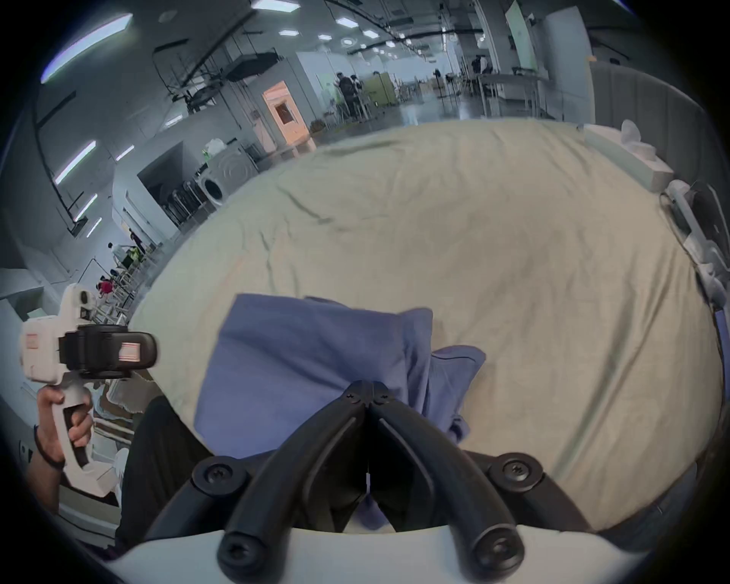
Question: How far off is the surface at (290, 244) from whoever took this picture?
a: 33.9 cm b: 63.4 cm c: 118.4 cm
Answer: a

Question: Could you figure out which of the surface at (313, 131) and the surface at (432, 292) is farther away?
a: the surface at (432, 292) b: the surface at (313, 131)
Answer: b

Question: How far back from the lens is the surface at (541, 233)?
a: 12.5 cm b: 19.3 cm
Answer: b

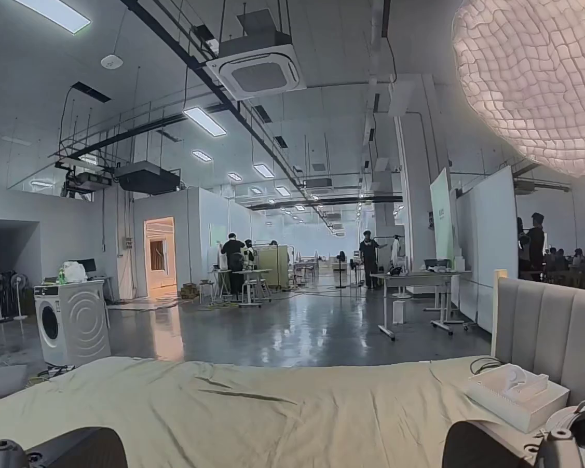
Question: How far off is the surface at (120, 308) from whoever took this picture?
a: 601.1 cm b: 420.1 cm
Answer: a

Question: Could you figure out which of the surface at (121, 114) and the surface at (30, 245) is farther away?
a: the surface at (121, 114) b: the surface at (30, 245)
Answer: a

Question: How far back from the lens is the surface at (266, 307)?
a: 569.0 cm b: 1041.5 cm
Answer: a

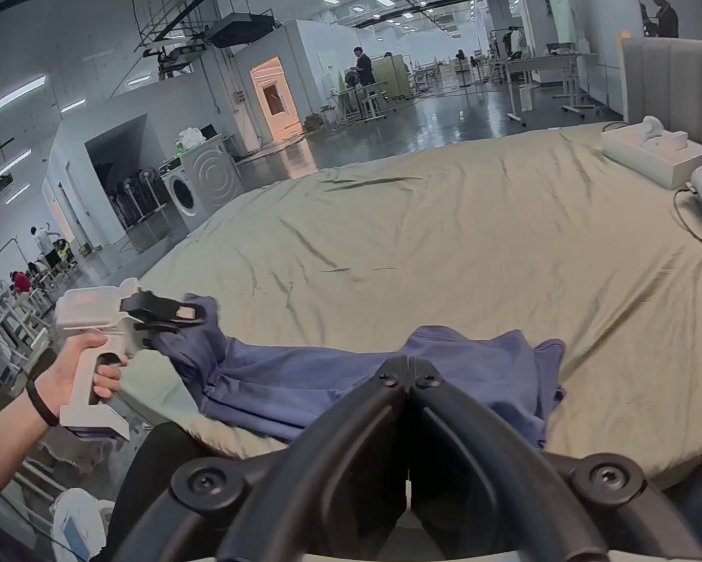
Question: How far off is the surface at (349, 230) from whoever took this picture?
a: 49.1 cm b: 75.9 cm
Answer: b

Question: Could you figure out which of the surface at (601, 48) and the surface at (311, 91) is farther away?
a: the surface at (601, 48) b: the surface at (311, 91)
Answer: b

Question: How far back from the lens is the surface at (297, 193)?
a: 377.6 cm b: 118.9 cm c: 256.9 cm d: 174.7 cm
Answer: b

